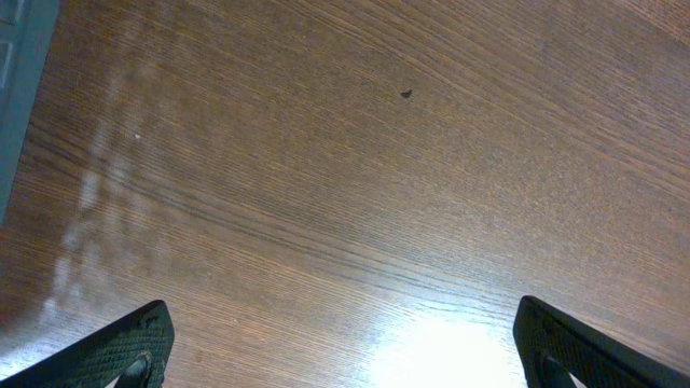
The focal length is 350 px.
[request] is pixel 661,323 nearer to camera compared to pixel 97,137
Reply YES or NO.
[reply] NO.
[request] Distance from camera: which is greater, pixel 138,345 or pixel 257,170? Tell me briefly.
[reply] Pixel 257,170, I'd say.
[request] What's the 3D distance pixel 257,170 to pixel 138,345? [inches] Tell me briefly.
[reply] 7.4 in or so.
